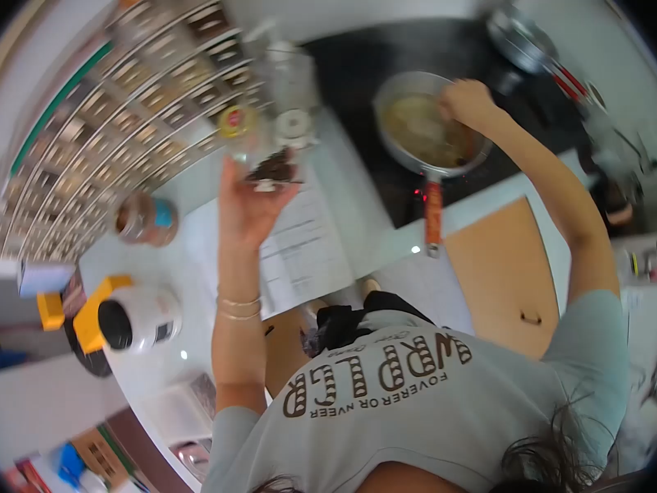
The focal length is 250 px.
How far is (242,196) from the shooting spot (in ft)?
0.99

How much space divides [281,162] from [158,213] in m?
0.41

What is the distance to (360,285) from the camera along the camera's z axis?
52.02 inches

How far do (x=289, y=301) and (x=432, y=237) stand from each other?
0.34 m

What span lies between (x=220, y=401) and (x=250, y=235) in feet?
0.82

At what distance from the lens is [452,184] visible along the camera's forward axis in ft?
1.45

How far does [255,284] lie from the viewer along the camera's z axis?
31.0 cm

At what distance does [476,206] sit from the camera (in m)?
0.53

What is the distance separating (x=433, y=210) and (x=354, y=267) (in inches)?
9.17

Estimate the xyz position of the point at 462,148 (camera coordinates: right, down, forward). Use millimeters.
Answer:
(284, -209, 449)

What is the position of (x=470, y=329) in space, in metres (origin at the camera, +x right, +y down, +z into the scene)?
(0.873, 0.495, 1.298)

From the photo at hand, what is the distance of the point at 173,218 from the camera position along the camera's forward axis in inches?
22.27

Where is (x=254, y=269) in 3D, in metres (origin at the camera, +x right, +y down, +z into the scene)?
(-0.093, 0.029, 0.309)

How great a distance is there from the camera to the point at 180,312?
568 millimetres

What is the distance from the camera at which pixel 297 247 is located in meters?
0.56

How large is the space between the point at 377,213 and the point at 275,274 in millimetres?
266

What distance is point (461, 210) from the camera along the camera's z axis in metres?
0.53
